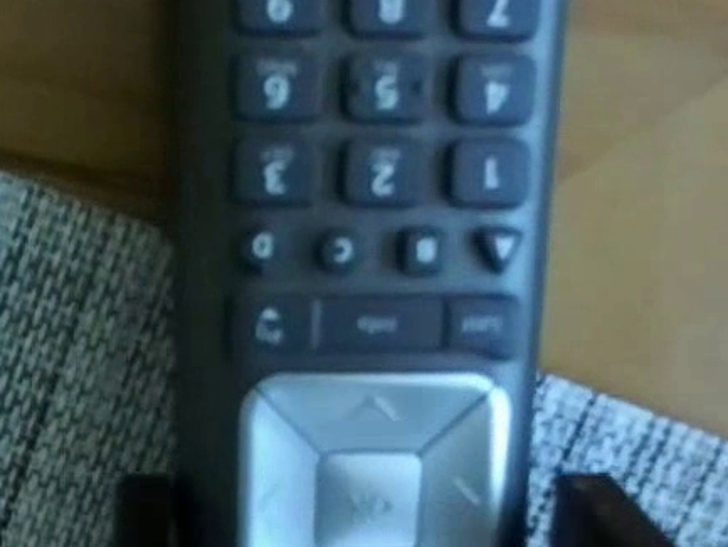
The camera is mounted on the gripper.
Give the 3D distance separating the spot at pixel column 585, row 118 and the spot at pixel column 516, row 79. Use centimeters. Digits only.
3.5

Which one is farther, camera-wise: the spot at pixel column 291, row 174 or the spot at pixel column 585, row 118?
spot at pixel column 585, row 118

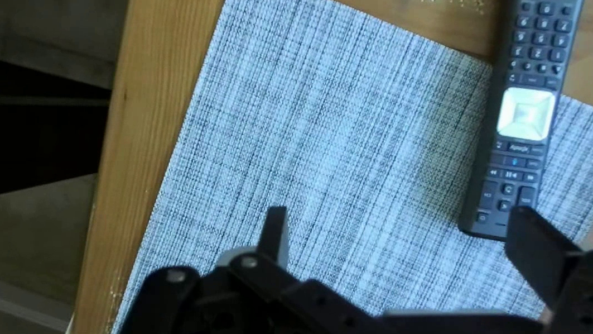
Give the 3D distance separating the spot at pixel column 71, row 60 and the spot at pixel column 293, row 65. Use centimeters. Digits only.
117.2

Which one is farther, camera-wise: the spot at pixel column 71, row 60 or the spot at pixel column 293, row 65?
spot at pixel column 71, row 60

